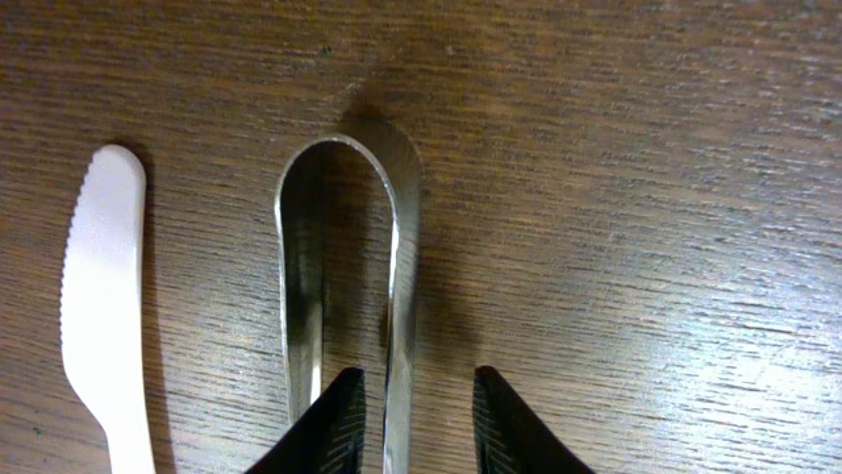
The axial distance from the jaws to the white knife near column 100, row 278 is 1.7 cm.
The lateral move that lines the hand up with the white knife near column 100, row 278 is 7.7 cm to the left.
